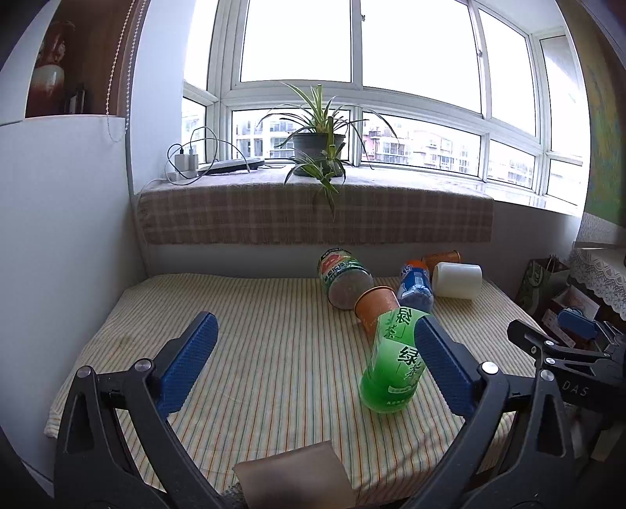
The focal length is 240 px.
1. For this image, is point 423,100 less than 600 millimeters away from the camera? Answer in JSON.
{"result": false}
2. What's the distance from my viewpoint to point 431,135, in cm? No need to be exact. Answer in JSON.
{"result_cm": 121}
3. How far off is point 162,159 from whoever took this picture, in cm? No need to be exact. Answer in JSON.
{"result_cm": 58}
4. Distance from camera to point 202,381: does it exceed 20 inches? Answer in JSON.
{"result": false}
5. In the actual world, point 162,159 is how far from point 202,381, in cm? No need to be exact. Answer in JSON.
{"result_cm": 63}
